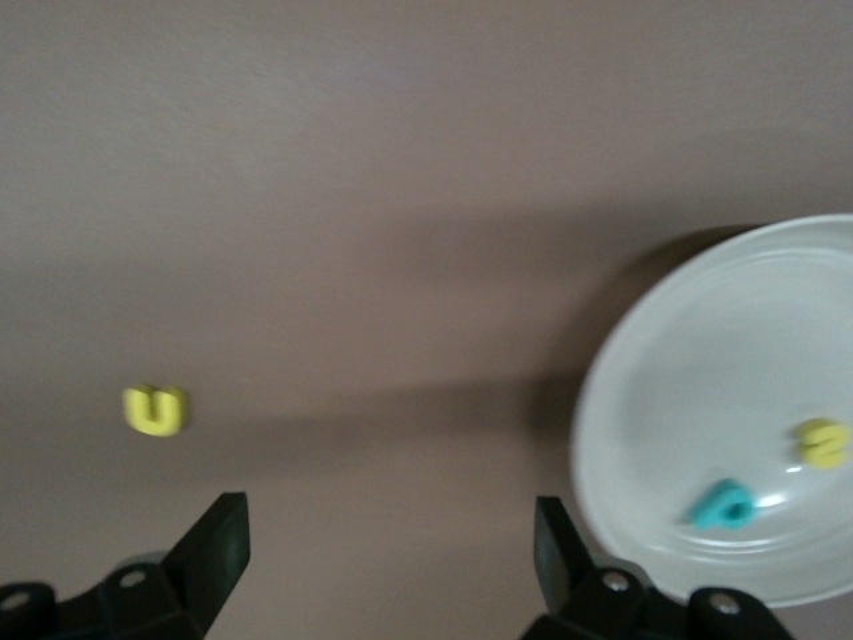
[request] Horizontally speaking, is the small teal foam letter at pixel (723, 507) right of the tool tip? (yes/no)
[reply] Yes.
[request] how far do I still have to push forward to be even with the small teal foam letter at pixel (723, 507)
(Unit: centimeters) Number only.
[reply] 9.3
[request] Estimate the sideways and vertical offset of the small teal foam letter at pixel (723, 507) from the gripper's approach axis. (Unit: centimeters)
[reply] right: 16.3 and down: 4.7
